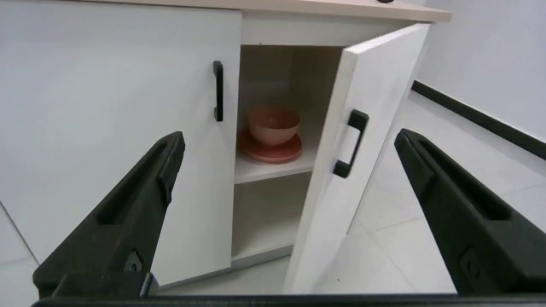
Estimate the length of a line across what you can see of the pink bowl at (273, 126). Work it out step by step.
Physical size ≈ 13.2 cm
Edge pixels: (249, 126), (298, 126)
Size in pixels = 298 − 249 = 49 px
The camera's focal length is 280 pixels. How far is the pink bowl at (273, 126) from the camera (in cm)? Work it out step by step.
Depth = focal length × physical size ÷ size in pixels = 280 × 13.2 ÷ 49 = 75.4 cm
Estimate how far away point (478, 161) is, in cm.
158.3
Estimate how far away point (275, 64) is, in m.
1.046
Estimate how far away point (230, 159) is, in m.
0.569
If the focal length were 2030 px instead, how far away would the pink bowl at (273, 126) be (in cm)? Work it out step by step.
Depth = focal length × physical size ÷ size in pixels = 2030 × 13.2 ÷ 49 = 546.9 cm
